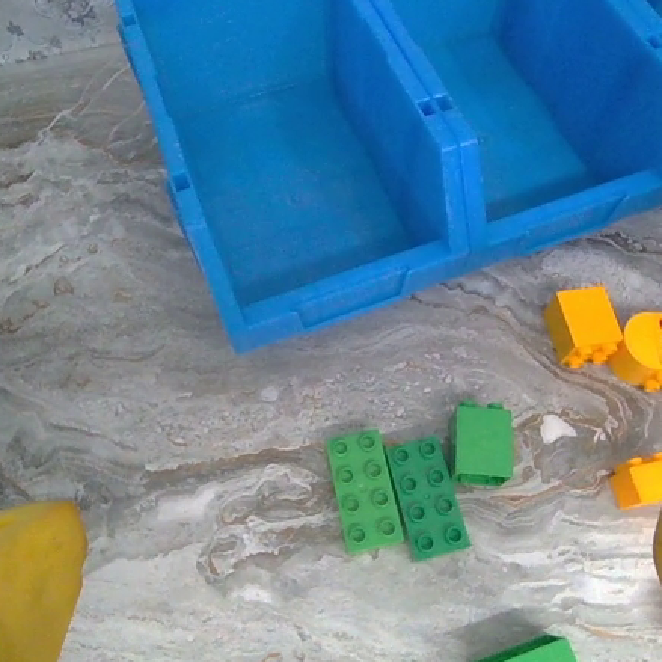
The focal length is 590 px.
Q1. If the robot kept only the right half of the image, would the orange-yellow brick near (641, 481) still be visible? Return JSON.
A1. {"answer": "yes"}

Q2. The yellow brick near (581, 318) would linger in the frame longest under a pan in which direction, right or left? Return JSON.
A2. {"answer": "right"}

